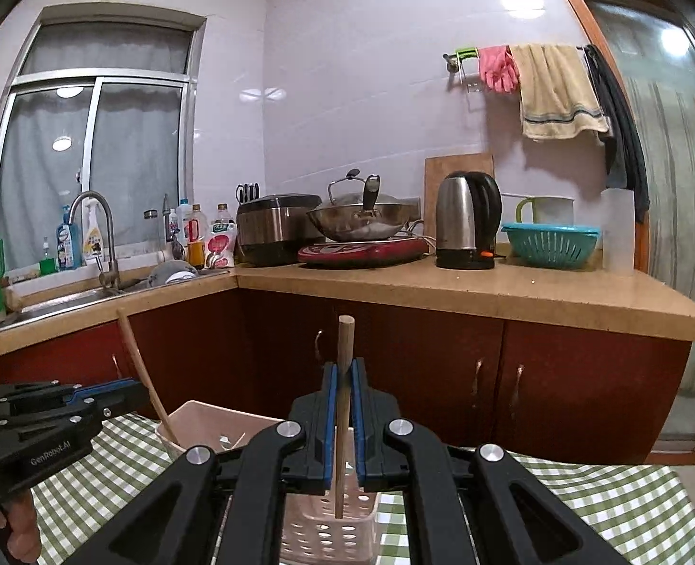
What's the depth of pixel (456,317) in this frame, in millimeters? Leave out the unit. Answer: 465
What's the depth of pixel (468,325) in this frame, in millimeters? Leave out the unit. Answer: 454
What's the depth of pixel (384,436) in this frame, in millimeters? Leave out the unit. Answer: 71
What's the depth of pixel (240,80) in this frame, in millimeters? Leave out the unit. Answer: 1342
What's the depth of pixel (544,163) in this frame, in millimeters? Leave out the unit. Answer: 744
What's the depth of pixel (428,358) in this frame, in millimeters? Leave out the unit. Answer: 510
